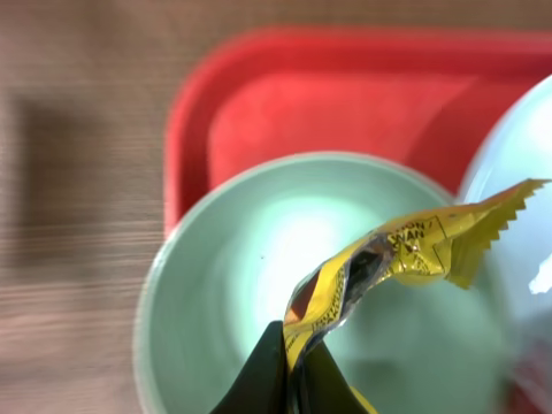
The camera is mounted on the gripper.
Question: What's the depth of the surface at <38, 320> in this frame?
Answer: 165 millimetres

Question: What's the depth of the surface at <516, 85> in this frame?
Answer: 166 millimetres

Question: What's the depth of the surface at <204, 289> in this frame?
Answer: 139 millimetres

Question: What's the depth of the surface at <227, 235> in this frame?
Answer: 140 millimetres

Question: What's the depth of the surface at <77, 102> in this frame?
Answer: 166 millimetres

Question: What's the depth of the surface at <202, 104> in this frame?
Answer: 155 millimetres

